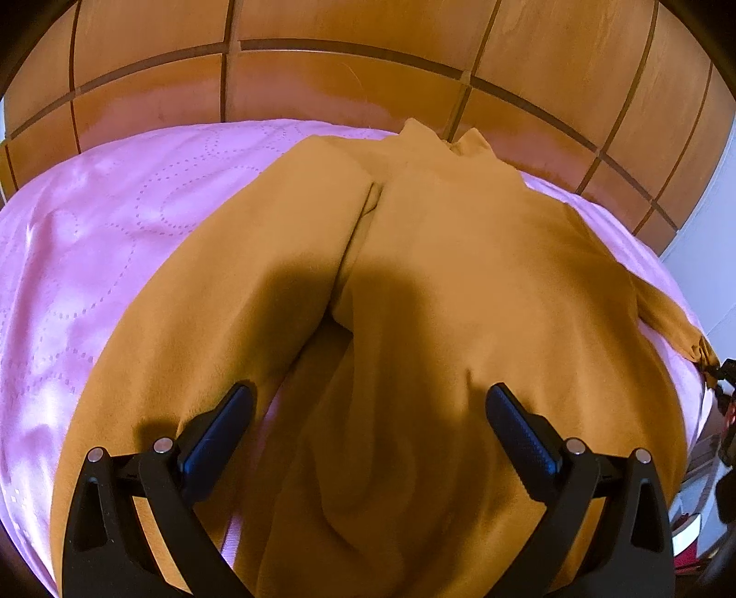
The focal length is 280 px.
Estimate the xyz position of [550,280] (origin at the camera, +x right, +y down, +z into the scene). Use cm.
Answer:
(14.9, -2.1, 18.9)

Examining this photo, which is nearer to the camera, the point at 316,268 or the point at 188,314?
the point at 188,314

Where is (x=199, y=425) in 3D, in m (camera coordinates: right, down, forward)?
(-0.053, 0.038, 0.074)

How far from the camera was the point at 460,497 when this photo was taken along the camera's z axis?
9.3cm

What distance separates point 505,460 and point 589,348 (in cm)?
11.4

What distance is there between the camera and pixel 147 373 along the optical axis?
0.094 m

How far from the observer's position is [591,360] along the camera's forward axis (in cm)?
14.4

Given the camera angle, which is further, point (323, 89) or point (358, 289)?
point (323, 89)

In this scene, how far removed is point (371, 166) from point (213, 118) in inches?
14.36

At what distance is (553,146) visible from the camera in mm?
413

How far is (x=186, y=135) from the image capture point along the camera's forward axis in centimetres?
27.0

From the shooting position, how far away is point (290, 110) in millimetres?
371

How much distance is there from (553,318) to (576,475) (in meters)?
0.143

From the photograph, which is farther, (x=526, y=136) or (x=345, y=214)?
(x=526, y=136)

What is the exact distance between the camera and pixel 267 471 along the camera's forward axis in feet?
0.310

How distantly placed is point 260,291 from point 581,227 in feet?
1.150

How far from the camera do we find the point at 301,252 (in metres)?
0.147
